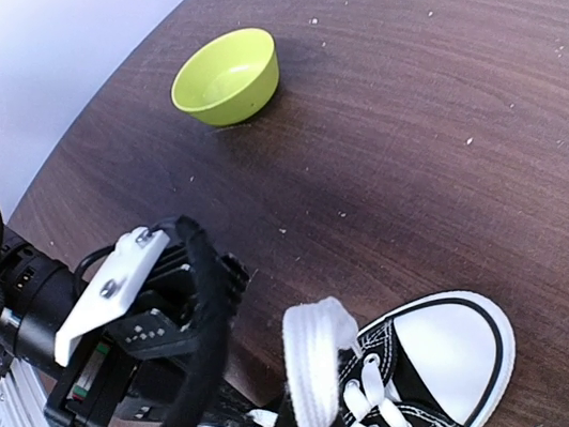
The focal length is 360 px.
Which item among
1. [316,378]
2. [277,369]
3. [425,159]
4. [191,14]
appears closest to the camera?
[316,378]

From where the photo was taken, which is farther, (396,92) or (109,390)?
(396,92)

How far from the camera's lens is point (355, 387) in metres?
0.167

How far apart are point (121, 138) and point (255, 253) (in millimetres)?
284

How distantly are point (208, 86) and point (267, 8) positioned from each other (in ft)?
0.600

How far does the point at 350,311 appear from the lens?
0.750 ft

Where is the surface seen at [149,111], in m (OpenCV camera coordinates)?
(-0.179, -0.133, 0.444)

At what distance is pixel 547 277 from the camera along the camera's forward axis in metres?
0.183

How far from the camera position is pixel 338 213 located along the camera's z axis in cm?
26.5

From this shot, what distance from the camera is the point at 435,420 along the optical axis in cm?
14.9

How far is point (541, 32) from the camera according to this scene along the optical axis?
26.1 cm

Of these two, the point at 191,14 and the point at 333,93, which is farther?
the point at 191,14

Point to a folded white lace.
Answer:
(317, 357)

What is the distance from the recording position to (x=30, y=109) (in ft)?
1.684

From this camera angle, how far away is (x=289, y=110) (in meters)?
0.336

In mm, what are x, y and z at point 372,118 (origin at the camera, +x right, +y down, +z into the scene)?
(74, -80, 292)

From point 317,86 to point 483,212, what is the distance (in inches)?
7.81

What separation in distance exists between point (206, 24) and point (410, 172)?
0.422 m
